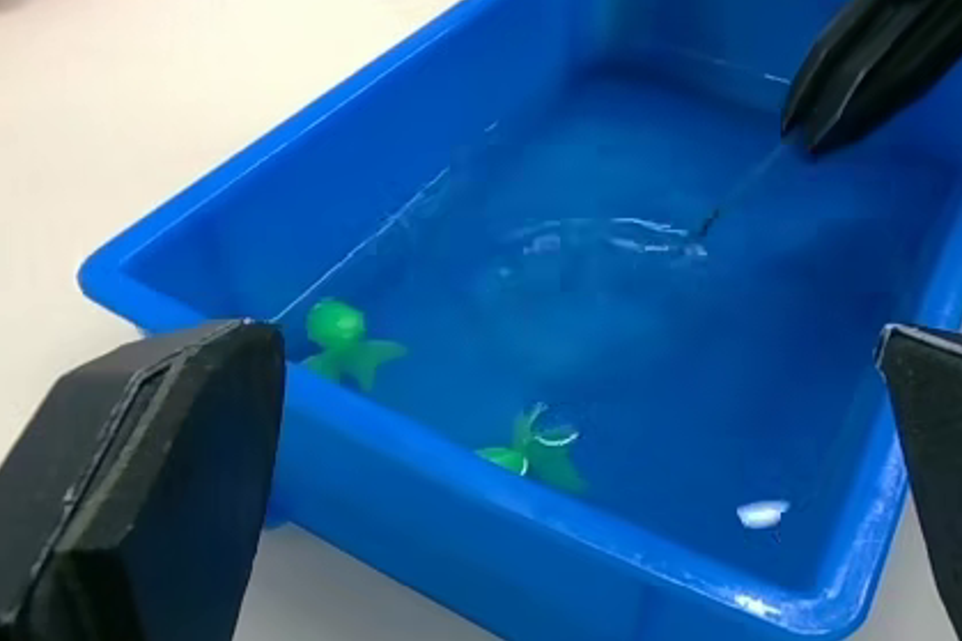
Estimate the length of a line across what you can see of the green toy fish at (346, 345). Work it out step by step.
Physical size ≈ 2.7 cm
Edges: (305, 325), (385, 365)
Size in the image = sqrt((385 - 305)^2 + (365 - 325)^2) = 89 px
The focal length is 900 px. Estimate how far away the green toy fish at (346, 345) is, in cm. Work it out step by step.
Distance from the camera = focal length * physical size / size in the image = 900 * 2.7 / 89 = 27.3 cm
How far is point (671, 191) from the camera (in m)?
0.337
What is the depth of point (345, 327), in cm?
26.8
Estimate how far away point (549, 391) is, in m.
0.264
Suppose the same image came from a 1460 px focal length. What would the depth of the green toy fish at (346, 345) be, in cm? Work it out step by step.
Distance from the camera = focal length * physical size / size in the image = 1460 * 2.7 / 89 = 44.3 cm
